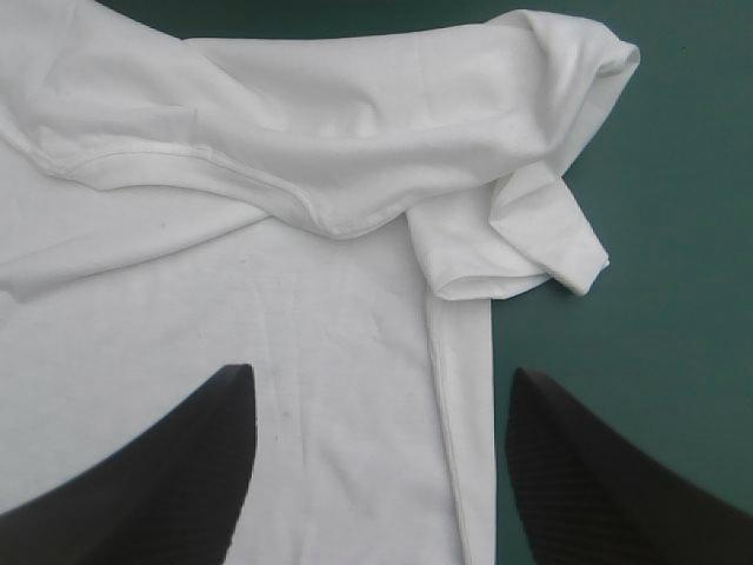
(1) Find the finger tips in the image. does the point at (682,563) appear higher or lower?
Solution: Lower.
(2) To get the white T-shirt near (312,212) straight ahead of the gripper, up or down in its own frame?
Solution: Down.
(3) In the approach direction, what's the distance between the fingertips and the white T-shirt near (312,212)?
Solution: 220 mm.
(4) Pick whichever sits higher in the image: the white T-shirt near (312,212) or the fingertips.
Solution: The white T-shirt near (312,212).
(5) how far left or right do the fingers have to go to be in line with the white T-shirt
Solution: Left: 38 mm.
